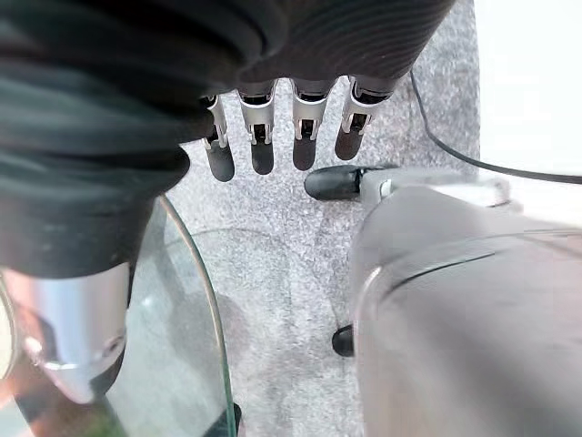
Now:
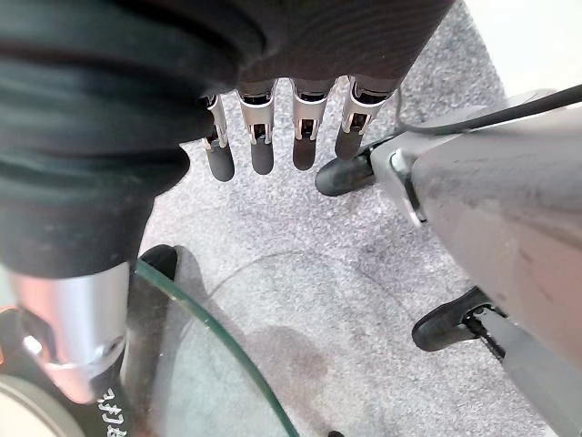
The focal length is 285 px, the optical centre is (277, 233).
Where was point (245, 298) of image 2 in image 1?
[200, 259]
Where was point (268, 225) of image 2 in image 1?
[248, 201]
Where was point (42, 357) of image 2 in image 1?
on the gripper
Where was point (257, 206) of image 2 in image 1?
[246, 180]
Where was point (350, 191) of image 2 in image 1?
[330, 199]
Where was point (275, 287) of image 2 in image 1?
[233, 258]
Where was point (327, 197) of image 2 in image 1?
[310, 196]
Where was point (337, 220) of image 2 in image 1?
[310, 220]
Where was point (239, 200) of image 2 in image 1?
hidden
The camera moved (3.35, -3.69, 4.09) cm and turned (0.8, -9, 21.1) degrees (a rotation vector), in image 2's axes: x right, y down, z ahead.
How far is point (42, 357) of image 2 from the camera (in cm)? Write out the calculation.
In image 1: it moves with the camera, so can't triangulate
Depth by eye ~ 7.1 cm
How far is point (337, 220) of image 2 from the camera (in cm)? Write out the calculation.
In image 1: (310, 220)
Lens distortion: small
Corrected for the turn = (310, 220) rotated by (-0.8, 9, -21.1) degrees = (349, 204)
Shift in y = 204 - 220 = -16 px
Pixels from centre = 204 - 233 = -29 px
Depth = (focal length * move down - pixels from centre * move ahead) / shift = (285 * (-3.69) - (-29) * 4.09) / (-16) = (-1051.65 - (-118.61)) / (-16) = -933.04 / (-16) = 58.3 cm
